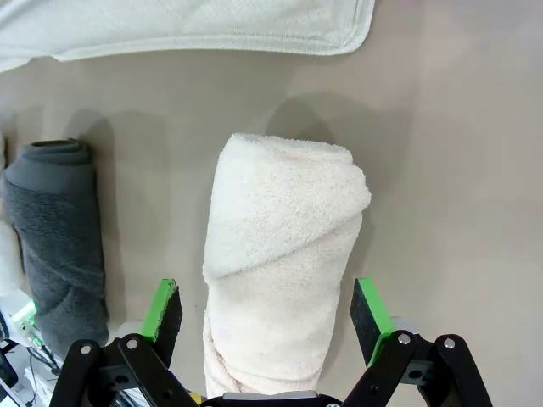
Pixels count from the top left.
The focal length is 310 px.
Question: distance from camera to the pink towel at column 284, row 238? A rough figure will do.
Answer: 12 cm

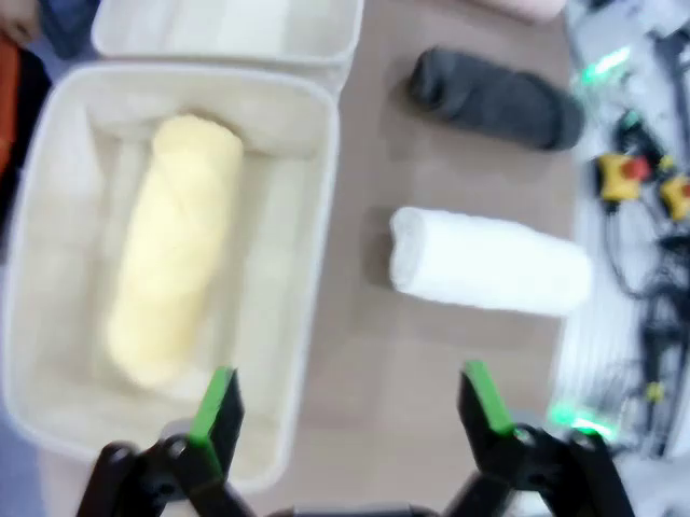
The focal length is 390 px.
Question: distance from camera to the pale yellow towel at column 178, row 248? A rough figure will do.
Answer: 29 cm

